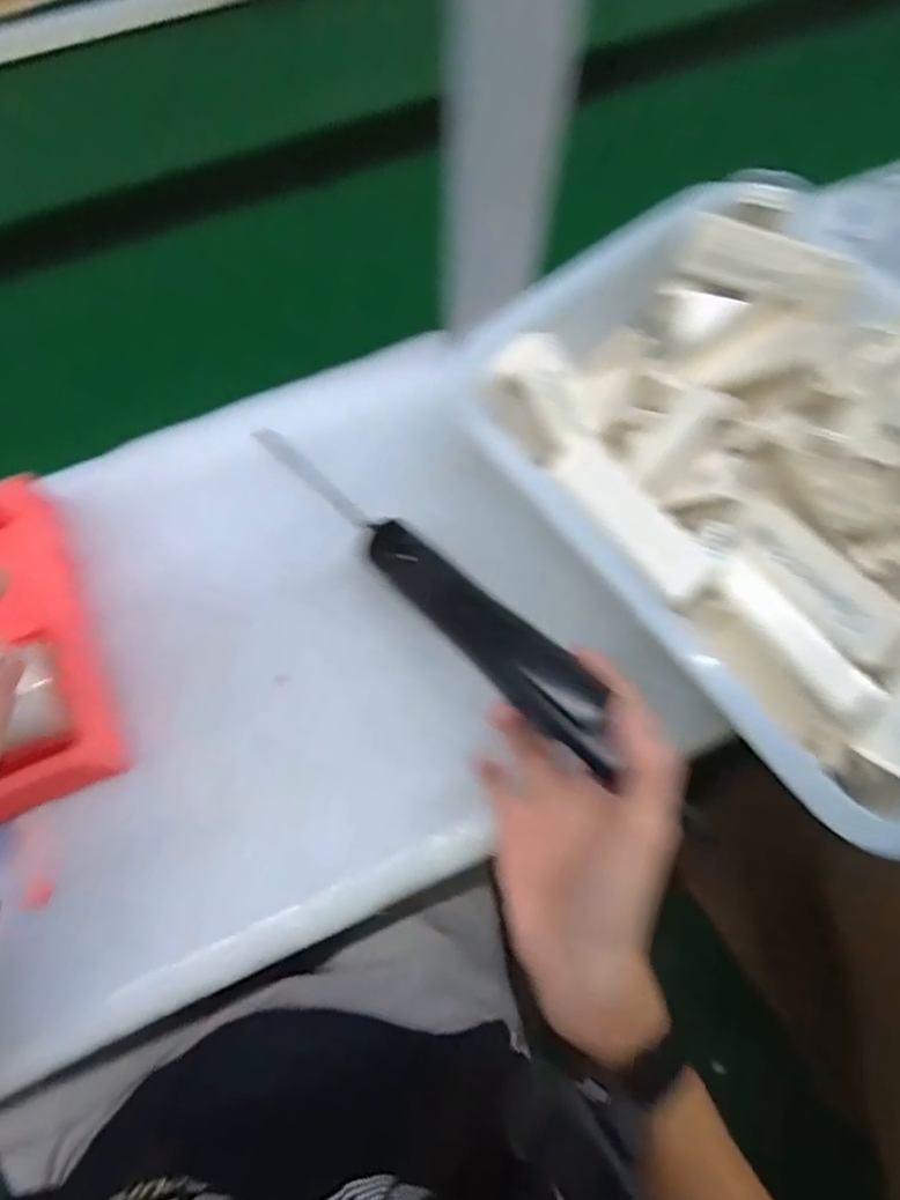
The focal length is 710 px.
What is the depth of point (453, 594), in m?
0.388
